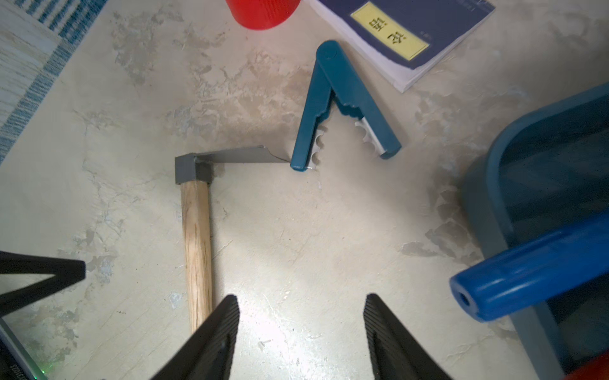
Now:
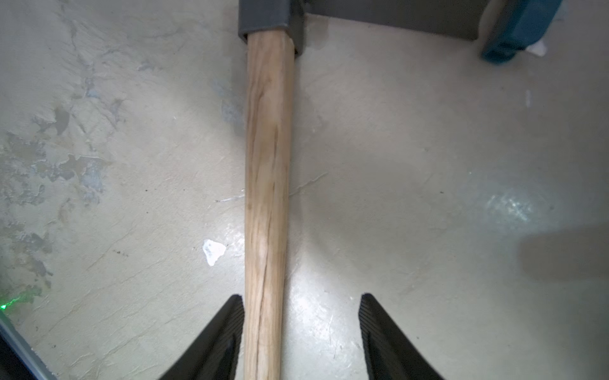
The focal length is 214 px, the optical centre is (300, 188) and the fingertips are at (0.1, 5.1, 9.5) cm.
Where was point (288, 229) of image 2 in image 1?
[214, 276]
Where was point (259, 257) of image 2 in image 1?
[193, 295]
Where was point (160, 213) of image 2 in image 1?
[144, 281]
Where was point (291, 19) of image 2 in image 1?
[197, 174]
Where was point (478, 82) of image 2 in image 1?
[296, 181]
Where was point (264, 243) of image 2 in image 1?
[195, 286]
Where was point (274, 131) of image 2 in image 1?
[194, 226]
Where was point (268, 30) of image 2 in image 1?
[188, 181]
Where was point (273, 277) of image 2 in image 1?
[202, 305]
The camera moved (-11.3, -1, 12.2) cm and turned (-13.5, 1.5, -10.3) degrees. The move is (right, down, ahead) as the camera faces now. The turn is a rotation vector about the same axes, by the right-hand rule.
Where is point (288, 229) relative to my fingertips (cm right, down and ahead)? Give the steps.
Match in image 1: (214, 276)
Lens distortion: small
With the camera's turn undone = (214, 276) rotated by (13.5, -1.5, 10.3) degrees = (203, 206)
Parallax in x = 203 − 288 = -85 px
Pixels from centre = 203 − 300 = -97 px
Depth = (focal length × move right − pixels from centre × move ahead) / parallax = (214 × (-11.3) − (-97) × 12.2) / (-85) = (-2418.2 − (-1183.4)) / (-85) = -1234.8 / (-85) = 14.5 cm
Right of the camera ≈ -0.8 cm
Down from the camera ≈ 2.6 cm
Offset = (right, down, depth) − fingertips = (-0.8, 2.6, 14.5) − (0.1, 5.1, 9.5) = (-0.9, -2.5, 5.0) cm
Is that point where the fingertips would close? no
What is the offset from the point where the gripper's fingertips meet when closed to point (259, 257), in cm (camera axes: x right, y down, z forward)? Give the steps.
Match in image 1: (193, 295)
Lens distortion: small
With the camera's turn undone = (193, 295) rotated by (13.5, -1.5, 10.3) degrees = (182, 220)
Parallax in x = 182 − 259 = -77 px
Pixels from centre = 182 − 300 = -118 px
Depth = (focal length × move right − pixels from centre × move ahead) / parallax = (214 × (-11.3) − (-118) × 12.2) / (-77) = (-2418.2 − (-1439.6)) / (-77) = -978.6 / (-77) = 12.7 cm
Right of the camera ≈ -2.5 cm
Down from the camera ≈ 3.9 cm
Offset = (right, down, depth) − fingertips = (-2.5, 3.9, 12.7) − (0.1, 5.1, 9.5) = (-2.6, -1.2, 3.2) cm
Is that point where the fingertips would close? no
